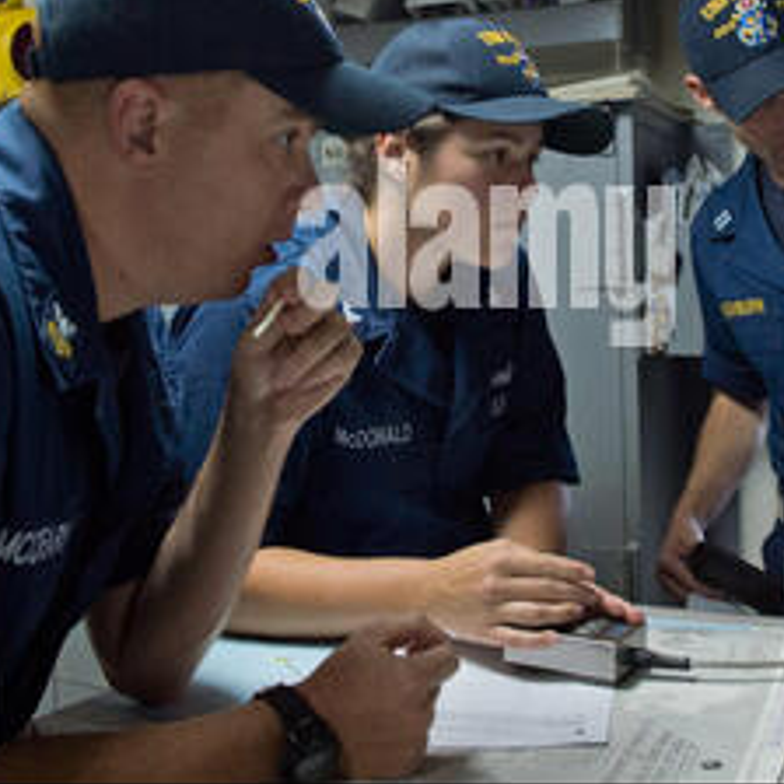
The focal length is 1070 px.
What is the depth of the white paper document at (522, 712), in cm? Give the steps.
Edge pixels: (436, 704), (608, 736)
Actual span ≈ 15.3 cm
Span in the image = √((608 - 436)² + (736 - 704)²) = 175 px
Depth = focal length · actual span / span in the image = 1070 · 15.3 / 175 = 93.5 cm
